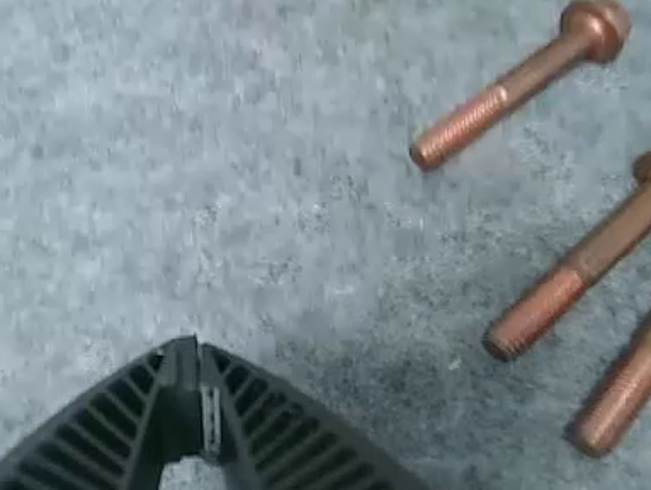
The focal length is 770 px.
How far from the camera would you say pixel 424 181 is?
214 millimetres

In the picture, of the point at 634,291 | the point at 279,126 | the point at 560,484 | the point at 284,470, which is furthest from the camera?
the point at 279,126

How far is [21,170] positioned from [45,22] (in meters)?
0.057

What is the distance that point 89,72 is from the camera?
228mm

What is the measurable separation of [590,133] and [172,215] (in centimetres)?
11.9

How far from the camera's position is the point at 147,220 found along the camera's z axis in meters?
0.203

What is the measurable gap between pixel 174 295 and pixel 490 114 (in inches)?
3.91

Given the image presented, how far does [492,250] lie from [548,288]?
0.75 inches

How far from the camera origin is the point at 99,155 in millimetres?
213

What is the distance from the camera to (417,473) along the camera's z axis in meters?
0.176

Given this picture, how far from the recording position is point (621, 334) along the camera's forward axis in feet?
0.639

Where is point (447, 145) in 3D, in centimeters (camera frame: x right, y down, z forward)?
(3.3, -2.7, 21.2)

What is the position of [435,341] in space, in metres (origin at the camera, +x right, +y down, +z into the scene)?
(0.027, 0.023, 0.191)

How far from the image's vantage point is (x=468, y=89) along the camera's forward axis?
23.0 centimetres

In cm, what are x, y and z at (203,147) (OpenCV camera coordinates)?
(-3.5, -2.8, 21.6)

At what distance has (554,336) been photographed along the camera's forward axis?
0.194 metres

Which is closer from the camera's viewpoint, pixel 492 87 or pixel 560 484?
pixel 560 484

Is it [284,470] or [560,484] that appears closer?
[284,470]

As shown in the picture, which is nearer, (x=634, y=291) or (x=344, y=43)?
(x=634, y=291)

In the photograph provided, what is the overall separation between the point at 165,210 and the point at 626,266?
0.393 feet

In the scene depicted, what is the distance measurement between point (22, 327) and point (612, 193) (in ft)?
0.519

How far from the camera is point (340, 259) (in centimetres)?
20.1

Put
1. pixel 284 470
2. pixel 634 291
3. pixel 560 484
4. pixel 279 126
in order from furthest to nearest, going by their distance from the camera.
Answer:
pixel 279 126 → pixel 634 291 → pixel 560 484 → pixel 284 470
